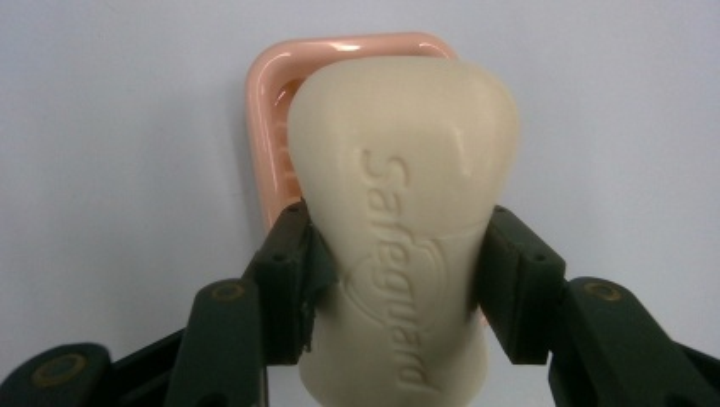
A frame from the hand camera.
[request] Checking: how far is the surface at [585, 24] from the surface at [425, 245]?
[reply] approx. 19.0 centimetres
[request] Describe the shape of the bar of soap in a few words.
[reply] Rounded oblong with a narrower middle
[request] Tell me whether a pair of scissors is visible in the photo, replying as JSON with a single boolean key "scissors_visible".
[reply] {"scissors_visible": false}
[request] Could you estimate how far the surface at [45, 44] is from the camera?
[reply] approx. 13.7 centimetres
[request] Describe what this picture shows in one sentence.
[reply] A dark two-fingered gripper is positioned around a cream-colored bar of Safeguard soap, with a pink dish beneath it on a plain pale surface.
